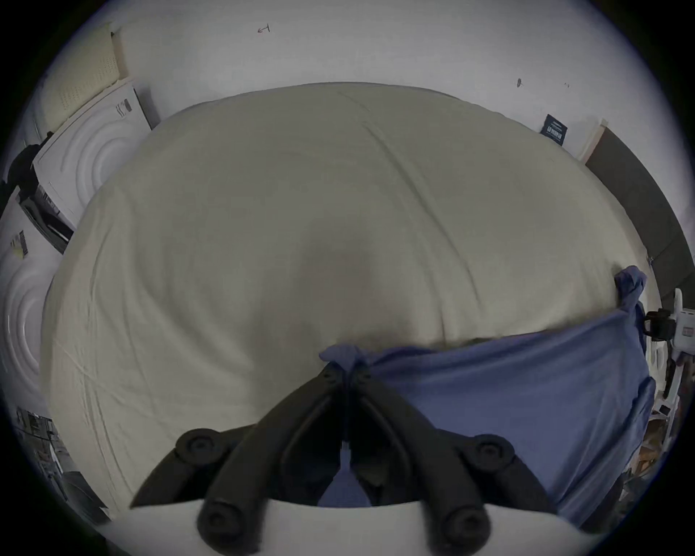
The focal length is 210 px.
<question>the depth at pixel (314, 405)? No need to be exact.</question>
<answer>approximately 7 centimeters</answer>
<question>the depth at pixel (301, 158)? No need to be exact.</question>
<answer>approximately 20 centimeters</answer>
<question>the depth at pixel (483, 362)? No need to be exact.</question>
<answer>approximately 14 centimeters</answer>
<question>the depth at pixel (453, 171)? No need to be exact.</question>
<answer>approximately 19 centimeters</answer>
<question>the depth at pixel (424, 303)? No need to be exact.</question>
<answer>approximately 12 centimeters</answer>
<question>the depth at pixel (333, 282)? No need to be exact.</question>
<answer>approximately 13 centimeters</answer>
